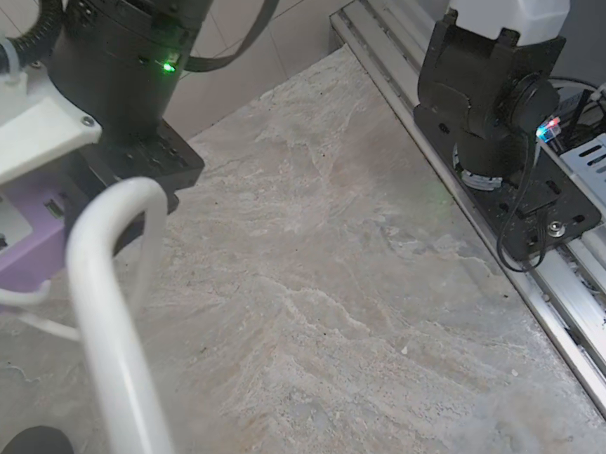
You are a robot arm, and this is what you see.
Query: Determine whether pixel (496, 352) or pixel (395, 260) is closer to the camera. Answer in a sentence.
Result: Between pixel (496, 352) and pixel (395, 260), the one more in the foreground is pixel (496, 352).
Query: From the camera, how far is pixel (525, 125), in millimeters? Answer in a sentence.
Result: The estimated depth of pixel (525, 125) from the camera is 411 millimeters.
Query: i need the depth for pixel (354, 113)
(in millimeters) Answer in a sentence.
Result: The depth at pixel (354, 113) is 607 millimeters.
